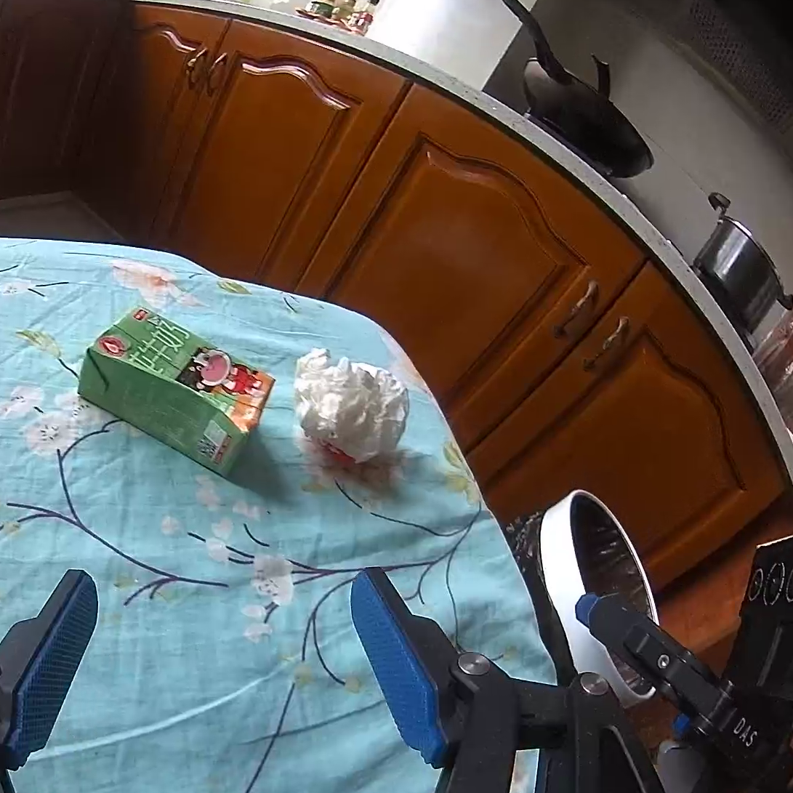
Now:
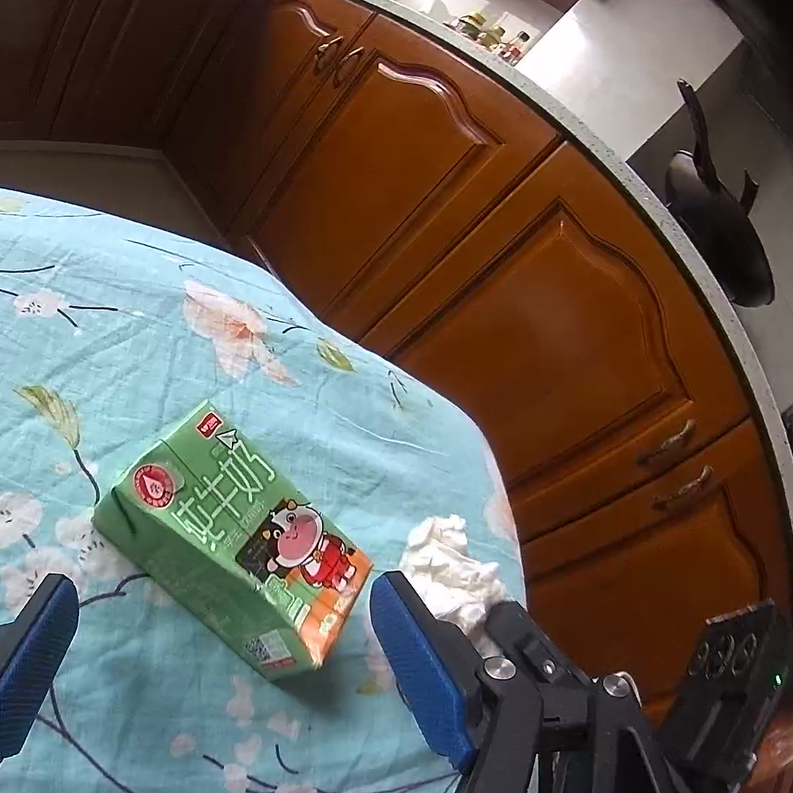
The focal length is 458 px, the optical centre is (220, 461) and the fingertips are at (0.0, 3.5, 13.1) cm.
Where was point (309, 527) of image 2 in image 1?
[221, 361]
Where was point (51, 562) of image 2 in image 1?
[55, 418]
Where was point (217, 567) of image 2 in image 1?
[164, 382]
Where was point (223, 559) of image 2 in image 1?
[163, 380]
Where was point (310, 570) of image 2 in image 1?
[228, 386]
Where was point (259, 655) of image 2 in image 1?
[209, 450]
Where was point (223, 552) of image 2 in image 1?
[165, 376]
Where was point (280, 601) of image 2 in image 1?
[210, 401]
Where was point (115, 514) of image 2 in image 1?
[92, 372]
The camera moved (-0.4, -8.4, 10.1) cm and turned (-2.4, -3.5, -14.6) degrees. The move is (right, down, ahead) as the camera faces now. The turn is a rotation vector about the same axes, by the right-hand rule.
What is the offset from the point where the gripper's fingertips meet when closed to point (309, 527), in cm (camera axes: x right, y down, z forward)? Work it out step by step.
Match in image 1: (221, 361)
Lens distortion: small
Corrected for the turn = (221, 361) rotated by (2.4, 3.5, 14.6) degrees = (277, 348)
Parallax in y = 348 - 527 = -179 px
Pixels from centre = 348 - 461 = -113 px
Depth = (focal length × move down - pixels from centre × move ahead) / parallax = (458 × (-8.4) - (-113) × 10.1) / (-179) = (-3847.2 - (-1141.3)) / (-179) = -2705.9 / (-179) = 15.1 cm
Right of the camera = (x - centre x) × depth / focal length = (309 - 220) × 15.1 / 458 = 2.9 cm
Down from the camera = (y - centre y) × depth / focal length = (527 - 461) × 15.1 / 458 = 2.2 cm
Offset = (right, down, depth) - fingertips = (2.9, 2.2, 15.1) - (0.0, 3.5, 13.1) = (2.9, -1.3, 2.0) cm
Between the fingers? no
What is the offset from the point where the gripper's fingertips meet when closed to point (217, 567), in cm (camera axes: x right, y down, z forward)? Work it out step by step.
Match in image 1: (164, 382)
Lens distortion: small
Corrected for the turn = (164, 382) rotated by (2.4, 3.5, 14.6) degrees = (216, 355)
Parallax in y = 355 - 567 = -212 px
Pixels from centre = 355 - 461 = -106 px
Depth = (focal length × move down - pixels from centre × move ahead) / parallax = (458 × (-8.4) - (-106) × 10.1) / (-212) = (-3847.2 - (-1070.6)) / (-212) = -2776.6 / (-212) = 13.1 cm
Right of the camera = (x - centre x) × depth / focal length = (217 - 220) × 13.1 / 458 = -0.1 cm
Down from the camera = (y - centre y) × depth / focal length = (567 - 461) × 13.1 / 458 = 3.0 cm
Offset = (right, down, depth) - fingertips = (-0.1, 3.0, 13.1) - (0.0, 3.5, 13.1) = (-0.1, -0.5, 0.0) cm
Between the fingers? yes
